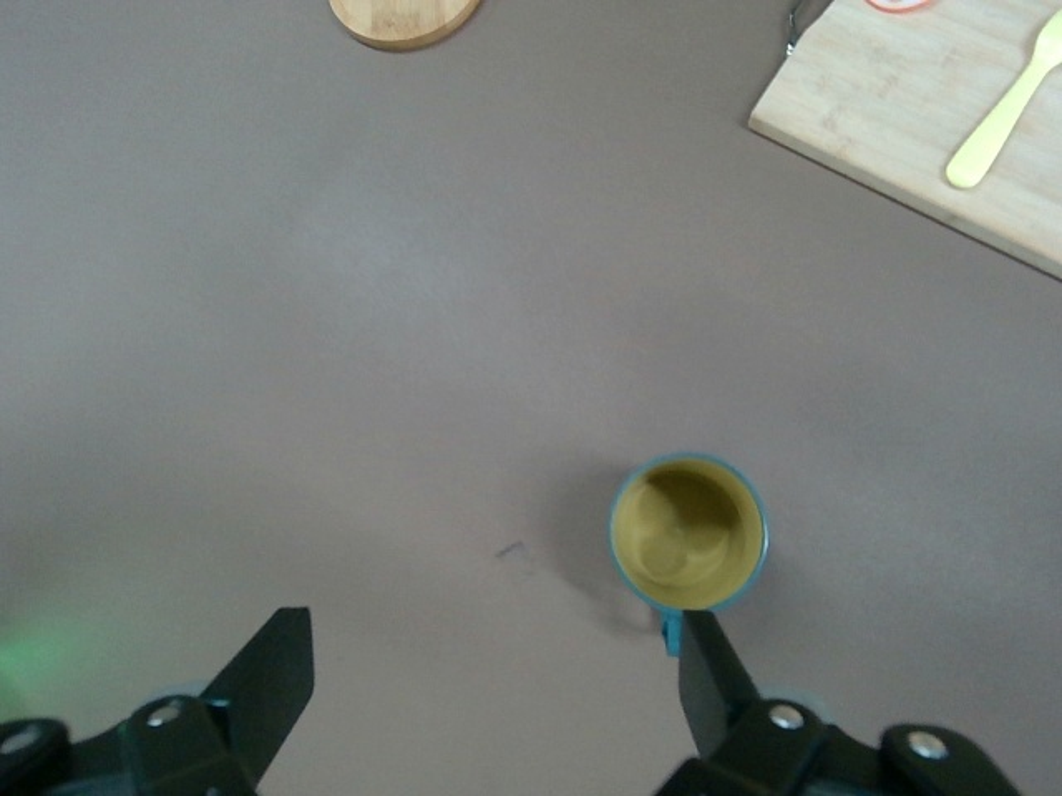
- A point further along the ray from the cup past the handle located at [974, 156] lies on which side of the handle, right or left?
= right
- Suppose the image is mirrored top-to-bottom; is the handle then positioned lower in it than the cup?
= yes
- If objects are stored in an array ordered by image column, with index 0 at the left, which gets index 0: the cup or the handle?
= the cup
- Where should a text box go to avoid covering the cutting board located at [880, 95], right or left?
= left
